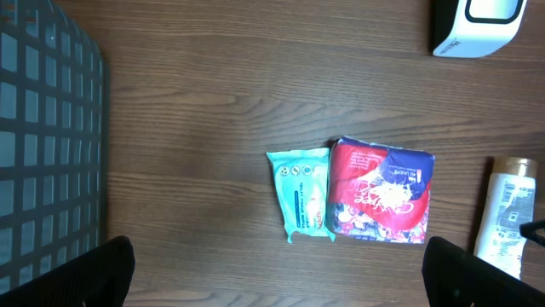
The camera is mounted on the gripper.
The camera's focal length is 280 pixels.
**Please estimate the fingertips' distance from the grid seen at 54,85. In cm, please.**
28.1cm

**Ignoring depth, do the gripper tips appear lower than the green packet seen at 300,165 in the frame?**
yes

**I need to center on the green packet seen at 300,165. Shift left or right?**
right

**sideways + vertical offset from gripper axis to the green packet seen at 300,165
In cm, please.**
right by 3.6cm and down by 10.8cm

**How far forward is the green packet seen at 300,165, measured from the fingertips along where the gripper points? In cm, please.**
26.2cm

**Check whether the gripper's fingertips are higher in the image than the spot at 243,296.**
yes

